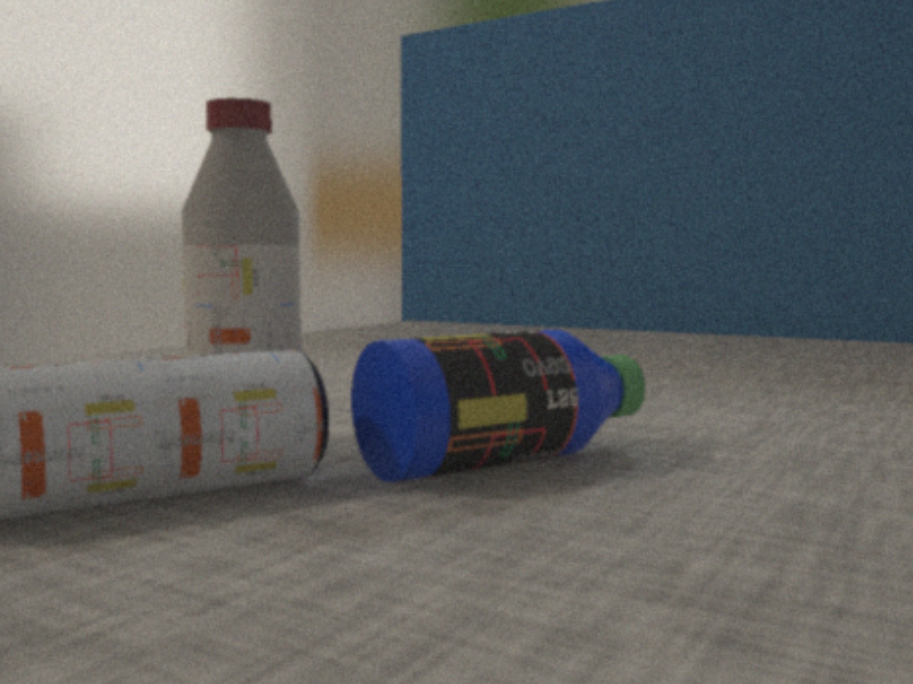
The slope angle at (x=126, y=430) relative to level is 79°.
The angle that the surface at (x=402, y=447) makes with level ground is 89°.
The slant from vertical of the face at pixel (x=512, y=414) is 3°.
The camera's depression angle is 6°.
